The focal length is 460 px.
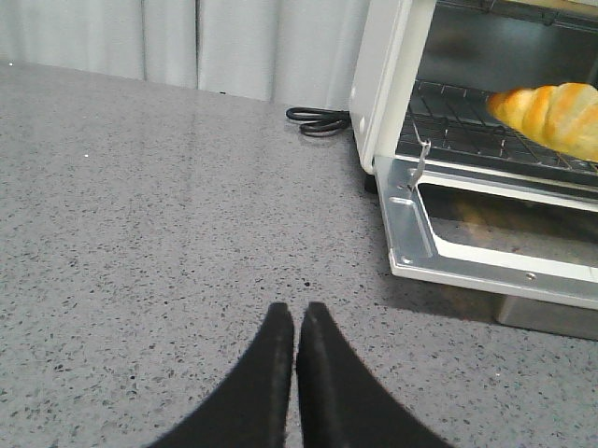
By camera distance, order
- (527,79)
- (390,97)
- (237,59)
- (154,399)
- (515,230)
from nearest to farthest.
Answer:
(154,399)
(390,97)
(515,230)
(527,79)
(237,59)

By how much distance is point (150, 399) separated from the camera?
0.209 metres

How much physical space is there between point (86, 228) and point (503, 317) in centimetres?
27.9

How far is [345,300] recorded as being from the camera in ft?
0.954

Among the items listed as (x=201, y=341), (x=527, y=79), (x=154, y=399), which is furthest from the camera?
(x=527, y=79)

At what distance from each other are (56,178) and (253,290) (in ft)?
0.664

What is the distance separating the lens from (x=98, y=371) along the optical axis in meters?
0.218

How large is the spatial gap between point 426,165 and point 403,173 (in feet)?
0.104

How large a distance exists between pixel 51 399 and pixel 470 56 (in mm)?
550

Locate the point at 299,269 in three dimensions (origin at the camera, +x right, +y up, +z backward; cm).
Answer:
(0.0, -4.3, -31.2)

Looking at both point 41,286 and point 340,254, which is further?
point 340,254

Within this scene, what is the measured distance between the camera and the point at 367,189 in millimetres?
438

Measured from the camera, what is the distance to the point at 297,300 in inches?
11.18

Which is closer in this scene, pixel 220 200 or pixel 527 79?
pixel 220 200

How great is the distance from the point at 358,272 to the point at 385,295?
1.07 inches

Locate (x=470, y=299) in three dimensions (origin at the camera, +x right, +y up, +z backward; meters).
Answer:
(0.114, -0.063, -0.311)

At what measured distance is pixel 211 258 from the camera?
30.9cm

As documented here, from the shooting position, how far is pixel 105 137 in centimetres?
45.9

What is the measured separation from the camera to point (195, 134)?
505 millimetres

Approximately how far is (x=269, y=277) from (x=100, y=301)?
0.100 metres

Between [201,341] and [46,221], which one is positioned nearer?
[201,341]

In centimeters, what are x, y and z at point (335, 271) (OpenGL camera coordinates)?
(2.5, -4.5, -31.6)

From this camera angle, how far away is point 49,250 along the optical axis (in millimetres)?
291
